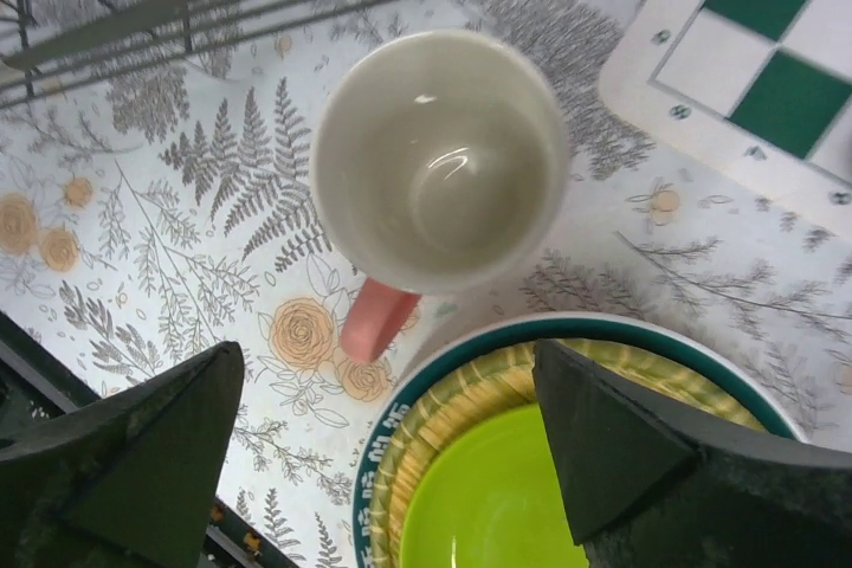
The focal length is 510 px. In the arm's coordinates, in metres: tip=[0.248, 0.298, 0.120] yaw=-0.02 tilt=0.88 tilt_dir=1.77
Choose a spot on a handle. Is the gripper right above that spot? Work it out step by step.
Handle: at (382, 307)
Going straight down, the gripper lands at: (448, 320)
Error right in the picture ≈ -0.009 m
Error up in the picture ≈ 0.012 m
Picture right, in the arm's axes = (cos(yaw), sin(yaw)) = (cos(-0.02), sin(-0.02)) = (1.000, -0.020)
Picture up, in the arm's axes = (-sin(yaw), cos(yaw)) = (0.020, 1.000)
Move = error right × picture right + error up × picture up = -0.009 × (1.000, -0.020) + 0.012 × (0.020, 1.000) = (-0.009, 0.012) m
New position = tip + move = (0.248, 0.298) + (-0.009, 0.012) = (0.239, 0.310) m
Length of the move = √((-0.009)² + 0.012²) = 0.015 m
Lined up (within 0.02 m)? 0.015 < 0.02, so yes
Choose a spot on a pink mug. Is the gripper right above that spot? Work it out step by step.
Pink mug: at (441, 144)
Going straight down, the gripper lands at: (448, 320)
Error right in the picture ≈ 0.002 m
Error up in the picture ≈ 0.081 m
Picture right, in the arm's axes = (cos(yaw), sin(yaw)) = (cos(-0.02), sin(-0.02)) = (1.000, -0.020)
Picture up, in the arm's axes = (-sin(yaw), cos(yaw)) = (0.020, 1.000)
Move = error right × picture right + error up × picture up = 0.002 × (1.000, -0.020) + 0.081 × (0.020, 1.000) = (0.004, 0.081) m
New position = tip + move = (0.248, 0.298) + (0.004, 0.081) = (0.252, 0.379) m
Length of the move = √(0.004² + 0.081²) = 0.081 m
Lined up (within 0.02 m)? 0.081 ≥ 0.02, so no
